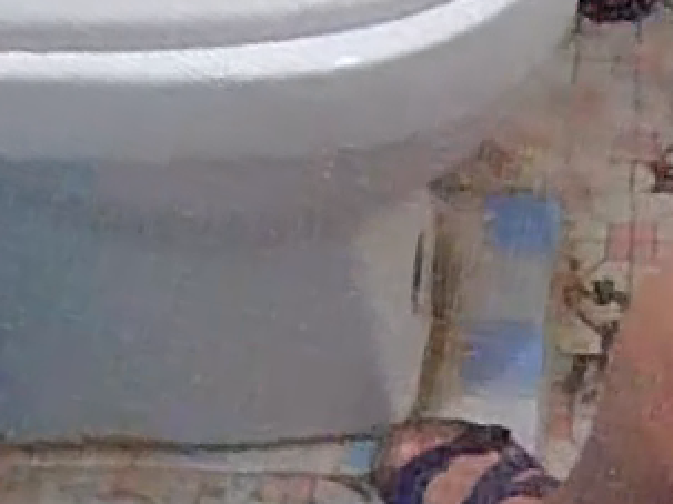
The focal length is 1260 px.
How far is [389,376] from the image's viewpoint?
1.027 metres

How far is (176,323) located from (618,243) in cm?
37.8

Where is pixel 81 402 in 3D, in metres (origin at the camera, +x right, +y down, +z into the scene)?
(-0.185, 0.113, 1.007)

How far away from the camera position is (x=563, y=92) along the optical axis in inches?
47.59

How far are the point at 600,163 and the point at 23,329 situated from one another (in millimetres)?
513

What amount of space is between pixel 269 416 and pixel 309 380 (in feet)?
0.146

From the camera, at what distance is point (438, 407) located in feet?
3.113

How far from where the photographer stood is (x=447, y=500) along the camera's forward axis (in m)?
0.898

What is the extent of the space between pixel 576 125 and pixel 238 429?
0.424 meters

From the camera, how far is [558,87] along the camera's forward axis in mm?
1205

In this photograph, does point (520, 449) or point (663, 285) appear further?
point (663, 285)

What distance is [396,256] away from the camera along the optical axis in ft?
3.437

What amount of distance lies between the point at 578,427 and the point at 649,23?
1.751 feet

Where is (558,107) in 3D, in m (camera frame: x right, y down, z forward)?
(0.213, -0.139, 1.191)

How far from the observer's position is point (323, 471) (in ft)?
3.178

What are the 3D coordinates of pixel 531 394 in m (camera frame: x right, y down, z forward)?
(0.151, 0.110, 0.964)

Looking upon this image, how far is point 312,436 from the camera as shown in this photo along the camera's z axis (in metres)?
1.010

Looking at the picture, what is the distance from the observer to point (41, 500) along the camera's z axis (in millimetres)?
988

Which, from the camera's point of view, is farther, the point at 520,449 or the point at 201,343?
the point at 201,343

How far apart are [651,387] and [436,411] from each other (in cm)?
16.9
